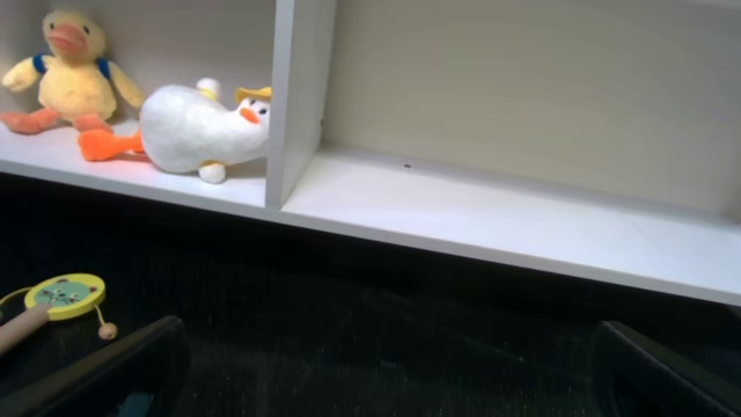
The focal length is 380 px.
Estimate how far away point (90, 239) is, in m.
0.379
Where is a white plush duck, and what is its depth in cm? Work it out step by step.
Pixel: (193, 137)
Edge pixels: (168, 171), (180, 86)
Size in the image = √((180 − 168)² + (171 − 86)²) = 86 px
Real size ≈ 7.4 cm
Depth = focal length × real size ÷ size in the image = 380 × 7.4 ÷ 86 = 32.7 cm
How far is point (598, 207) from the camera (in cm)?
45.0
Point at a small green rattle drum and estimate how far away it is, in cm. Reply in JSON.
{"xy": [67, 295], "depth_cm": 29.2}
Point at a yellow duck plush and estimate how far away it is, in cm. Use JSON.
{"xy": [78, 75], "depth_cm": 37.7}
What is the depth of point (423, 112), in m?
0.469
